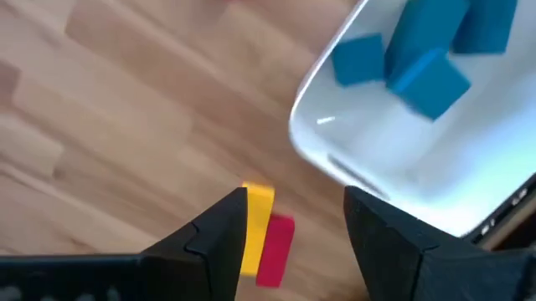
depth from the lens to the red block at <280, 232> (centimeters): 25.3
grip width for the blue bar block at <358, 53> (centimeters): 3.4
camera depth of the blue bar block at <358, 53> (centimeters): 18.7
